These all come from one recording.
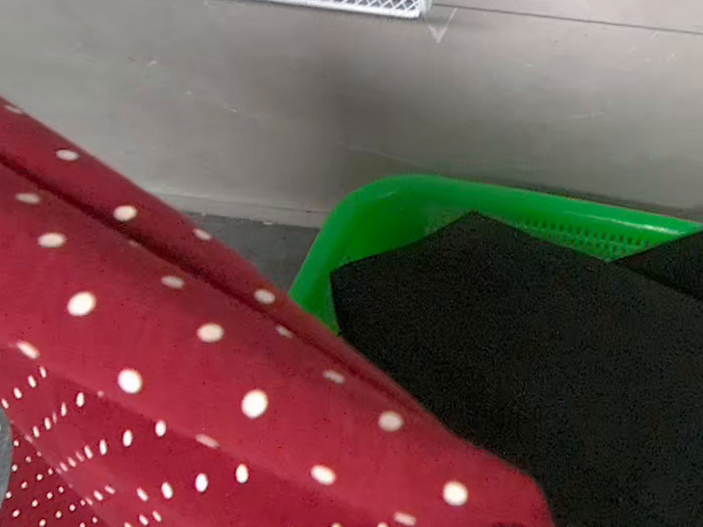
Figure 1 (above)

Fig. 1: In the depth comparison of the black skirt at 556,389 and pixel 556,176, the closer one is the black skirt at 556,389.
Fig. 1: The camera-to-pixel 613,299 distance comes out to 0.452 m.
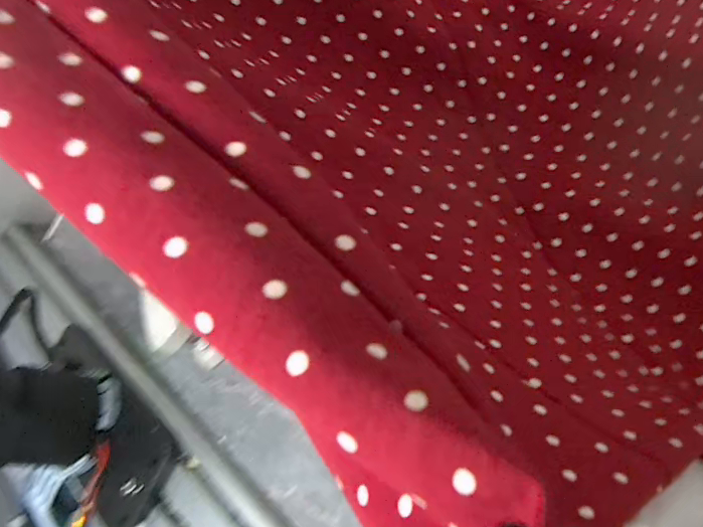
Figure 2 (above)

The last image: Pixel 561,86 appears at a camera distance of 0.312 m.
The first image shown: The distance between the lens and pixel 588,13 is 0.467 m.
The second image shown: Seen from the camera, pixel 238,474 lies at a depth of 0.497 m.
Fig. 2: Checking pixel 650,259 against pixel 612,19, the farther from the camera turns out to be pixel 612,19.
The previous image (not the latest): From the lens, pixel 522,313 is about 0.460 m away.
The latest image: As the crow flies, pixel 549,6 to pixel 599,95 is 0.056 m.
